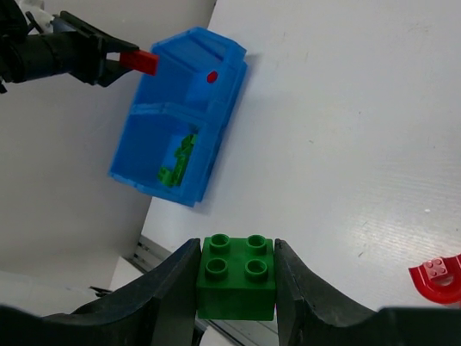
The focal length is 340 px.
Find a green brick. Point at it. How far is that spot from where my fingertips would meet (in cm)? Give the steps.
Where the fingertips would meet: at (236, 247), depth ≈ 14.9 cm
Green brick: at (236, 281), depth ≈ 12.8 cm
Forward = object depth − fingertip depth = 12.8 − 14.9 = -2.1 cm
Right of the fingertips ≈ 0.1 cm
Down from the fingertips ≈ 1.0 cm
Distance = √(forward² + right² + down²) = √((-2.1)² + 0.1² + 1.0²) = 2.3 cm
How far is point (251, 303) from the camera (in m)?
0.129
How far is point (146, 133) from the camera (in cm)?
74.9
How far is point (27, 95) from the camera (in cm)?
65.6
